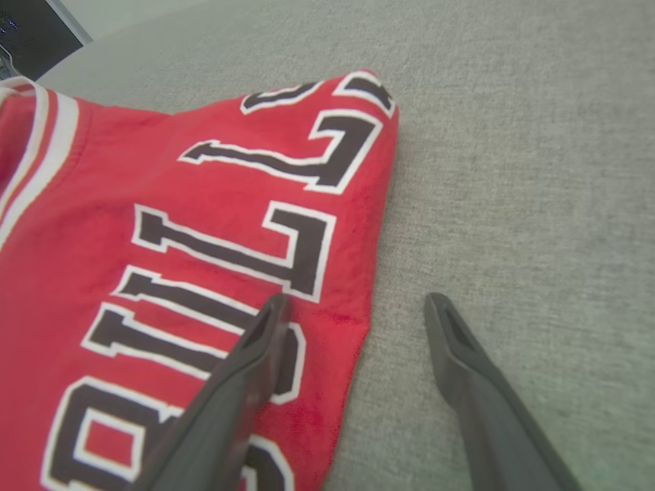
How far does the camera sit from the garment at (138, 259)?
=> 106 millimeters
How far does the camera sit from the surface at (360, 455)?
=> 81 millimeters
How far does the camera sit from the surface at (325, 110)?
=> 106 millimeters
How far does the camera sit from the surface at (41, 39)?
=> 1716 millimeters
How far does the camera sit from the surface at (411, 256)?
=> 102 millimeters
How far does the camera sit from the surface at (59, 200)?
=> 123 millimeters
